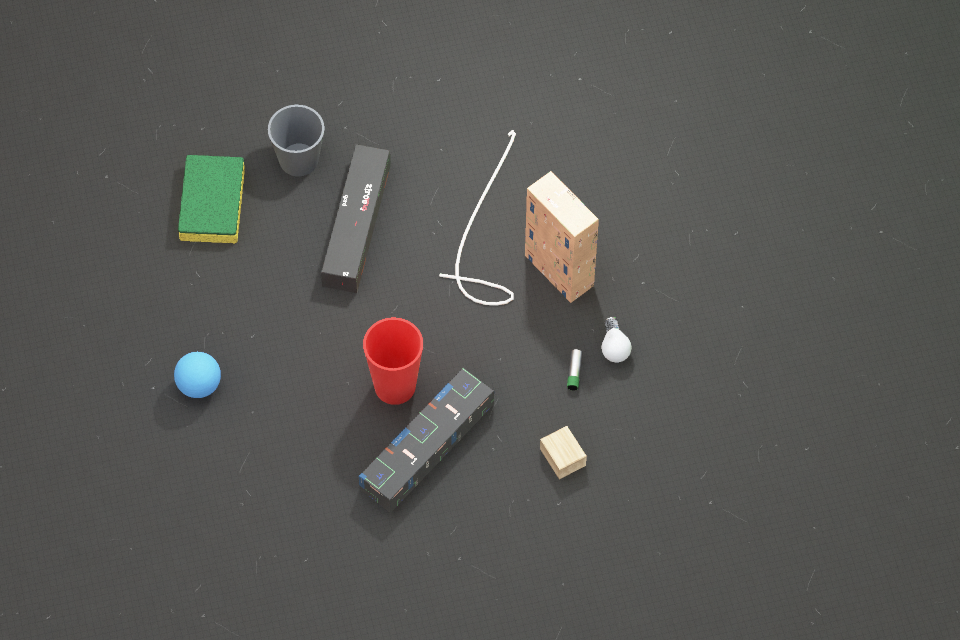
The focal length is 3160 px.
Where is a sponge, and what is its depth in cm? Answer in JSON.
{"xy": [211, 199], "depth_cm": 398.3}
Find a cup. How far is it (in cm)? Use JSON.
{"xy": [296, 138], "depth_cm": 404.1}
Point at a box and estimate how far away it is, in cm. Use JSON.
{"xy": [561, 236], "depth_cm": 383.3}
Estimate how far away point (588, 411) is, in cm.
387.2
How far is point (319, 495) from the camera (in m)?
3.82
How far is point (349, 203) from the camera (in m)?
3.97
